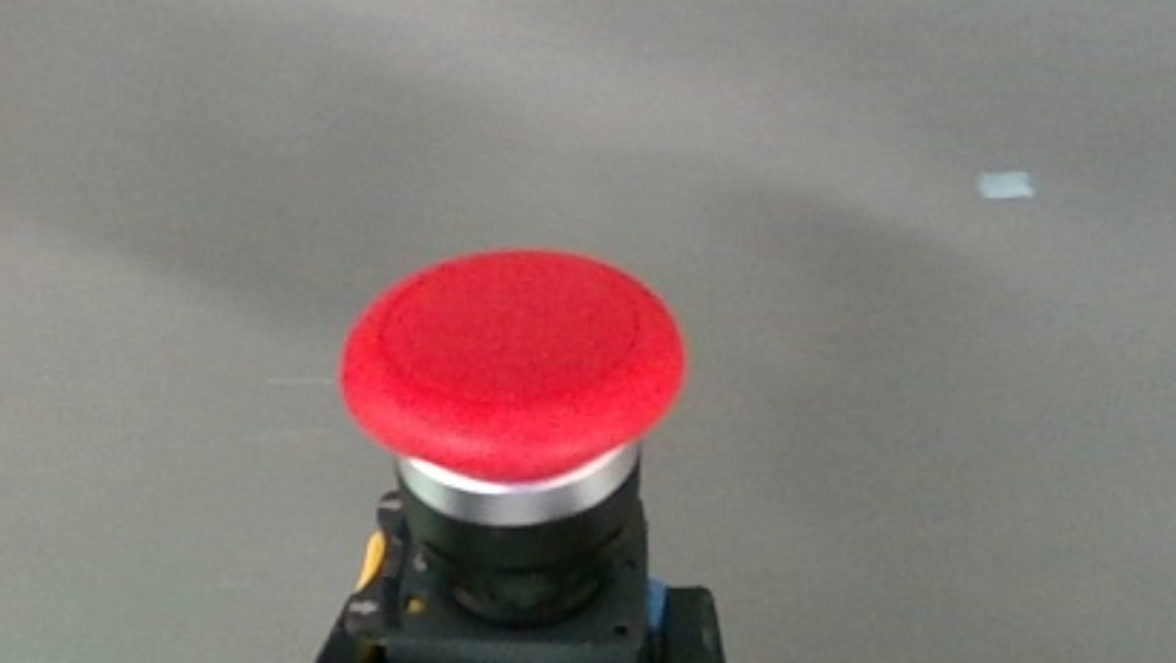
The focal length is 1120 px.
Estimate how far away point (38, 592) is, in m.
0.343
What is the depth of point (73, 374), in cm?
29.5
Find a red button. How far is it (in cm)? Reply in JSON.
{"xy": [514, 365], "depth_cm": 12.7}
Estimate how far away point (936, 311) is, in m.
0.250
